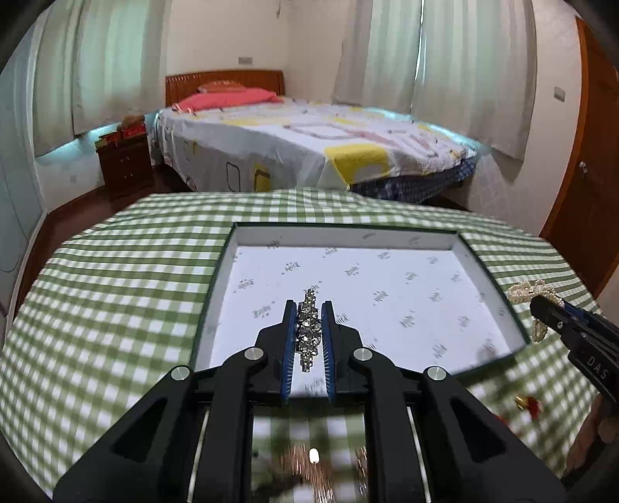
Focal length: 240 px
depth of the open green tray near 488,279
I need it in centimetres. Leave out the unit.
24.8
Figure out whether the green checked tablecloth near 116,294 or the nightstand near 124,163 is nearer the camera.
green checked tablecloth
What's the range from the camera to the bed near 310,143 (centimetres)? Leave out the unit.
51.4
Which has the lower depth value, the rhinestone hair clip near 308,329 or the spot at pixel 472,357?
rhinestone hair clip near 308,329
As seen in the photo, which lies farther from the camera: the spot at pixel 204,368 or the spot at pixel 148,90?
spot at pixel 148,90
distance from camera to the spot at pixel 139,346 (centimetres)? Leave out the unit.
17.6
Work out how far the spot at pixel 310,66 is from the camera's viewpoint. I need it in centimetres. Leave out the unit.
194.1
